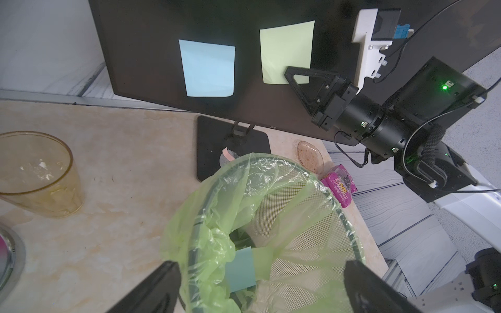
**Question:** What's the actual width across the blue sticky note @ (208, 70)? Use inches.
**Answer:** 3.0 inches

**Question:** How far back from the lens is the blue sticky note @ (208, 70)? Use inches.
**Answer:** 10.6 inches

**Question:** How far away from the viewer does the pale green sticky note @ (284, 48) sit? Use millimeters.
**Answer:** 250 millimeters

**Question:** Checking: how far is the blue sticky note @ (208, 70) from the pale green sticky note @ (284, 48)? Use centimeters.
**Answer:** 11.7 centimeters

